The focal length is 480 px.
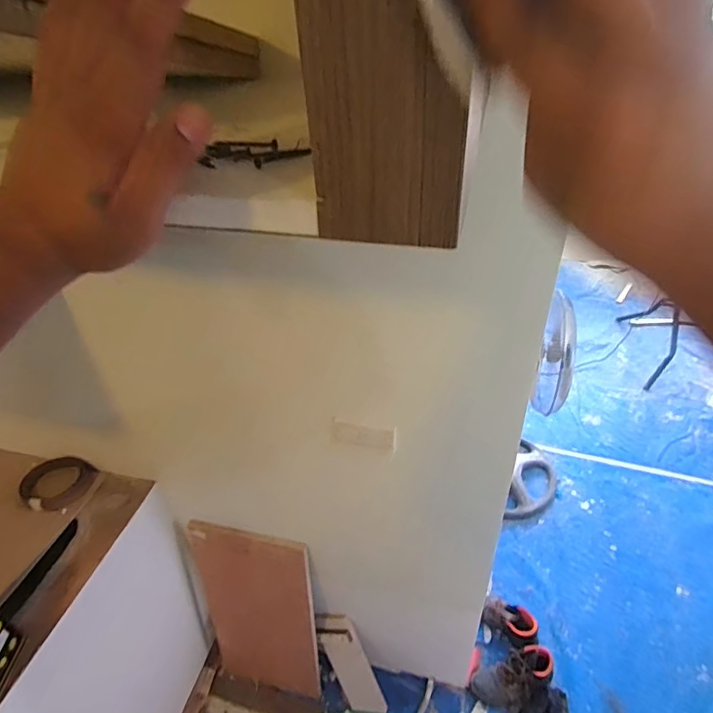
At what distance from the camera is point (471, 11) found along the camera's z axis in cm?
16.4

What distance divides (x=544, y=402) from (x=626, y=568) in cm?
69.8

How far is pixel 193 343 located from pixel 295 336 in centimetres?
24.8

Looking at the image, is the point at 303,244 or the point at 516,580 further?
the point at 516,580

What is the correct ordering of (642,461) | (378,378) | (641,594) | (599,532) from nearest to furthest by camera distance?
(378,378)
(641,594)
(599,532)
(642,461)

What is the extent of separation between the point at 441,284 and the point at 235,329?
503 millimetres

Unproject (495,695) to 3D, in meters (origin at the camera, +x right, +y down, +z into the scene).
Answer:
(0.437, 1.064, 1.500)

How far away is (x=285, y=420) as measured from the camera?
127.2 cm

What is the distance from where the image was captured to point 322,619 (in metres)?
1.446

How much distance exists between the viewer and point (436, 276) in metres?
1.063

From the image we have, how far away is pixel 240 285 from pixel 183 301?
0.447 feet

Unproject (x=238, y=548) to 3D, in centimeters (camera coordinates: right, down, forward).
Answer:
(-32.5, 53.0, 134.2)

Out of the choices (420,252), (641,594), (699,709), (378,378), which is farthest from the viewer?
(641,594)

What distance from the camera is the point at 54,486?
1.233 metres

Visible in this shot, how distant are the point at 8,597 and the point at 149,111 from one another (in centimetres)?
119.9

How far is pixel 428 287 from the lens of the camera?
1078mm

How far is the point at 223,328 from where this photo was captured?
1.164 metres

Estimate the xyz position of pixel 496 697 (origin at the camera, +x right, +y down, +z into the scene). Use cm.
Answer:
(44.0, 107.0, 149.7)

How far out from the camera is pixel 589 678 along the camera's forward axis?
1.547 meters

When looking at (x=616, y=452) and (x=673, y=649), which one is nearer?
(x=673, y=649)

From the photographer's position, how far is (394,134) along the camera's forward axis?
21.3 cm

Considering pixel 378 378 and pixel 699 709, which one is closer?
pixel 378 378

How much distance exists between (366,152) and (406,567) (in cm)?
129.3
